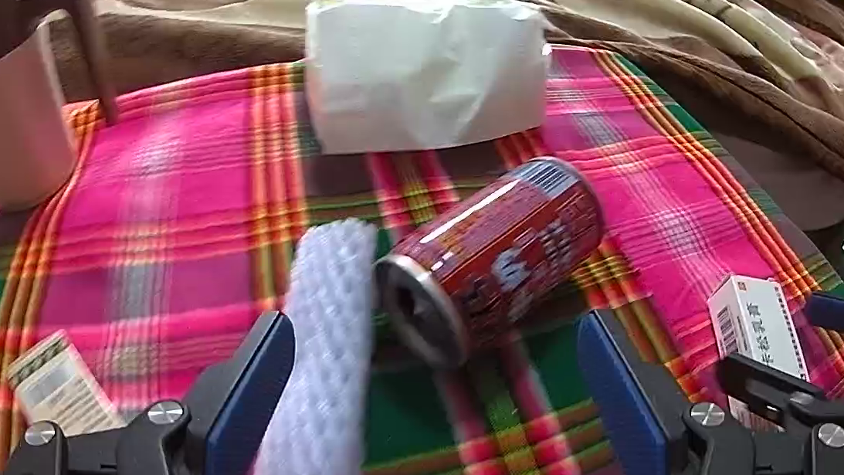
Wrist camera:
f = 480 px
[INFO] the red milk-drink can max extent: 3.7 inches
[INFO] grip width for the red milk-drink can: 1.8 inches
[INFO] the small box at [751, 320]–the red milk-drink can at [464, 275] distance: 5.2 inches
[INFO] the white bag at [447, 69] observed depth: 9.8 inches
